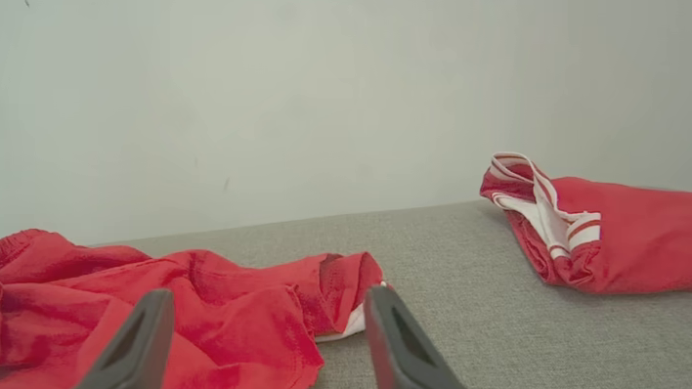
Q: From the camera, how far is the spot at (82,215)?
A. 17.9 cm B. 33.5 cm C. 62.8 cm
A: C.
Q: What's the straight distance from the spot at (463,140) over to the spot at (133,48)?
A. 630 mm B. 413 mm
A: B.
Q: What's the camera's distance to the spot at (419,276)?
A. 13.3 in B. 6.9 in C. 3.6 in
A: A.
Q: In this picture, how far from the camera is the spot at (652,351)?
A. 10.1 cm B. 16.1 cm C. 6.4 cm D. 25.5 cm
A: D.
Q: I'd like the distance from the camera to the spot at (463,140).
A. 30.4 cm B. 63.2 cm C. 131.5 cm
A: B.
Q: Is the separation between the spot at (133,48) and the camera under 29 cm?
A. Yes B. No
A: B.
